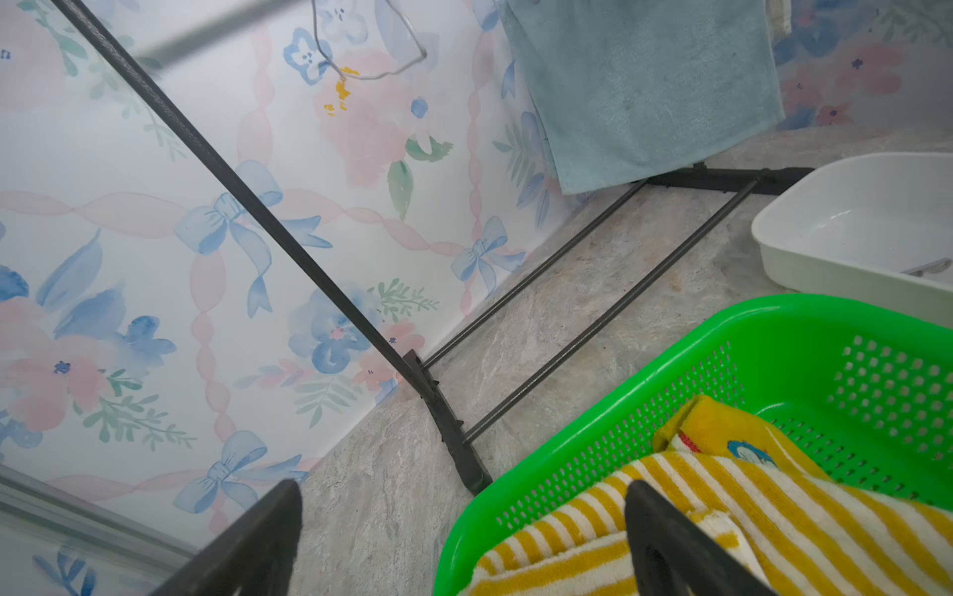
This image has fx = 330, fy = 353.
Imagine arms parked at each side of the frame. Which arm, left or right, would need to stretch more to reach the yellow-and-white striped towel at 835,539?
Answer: left
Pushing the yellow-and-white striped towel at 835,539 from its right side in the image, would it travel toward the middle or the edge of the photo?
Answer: the middle
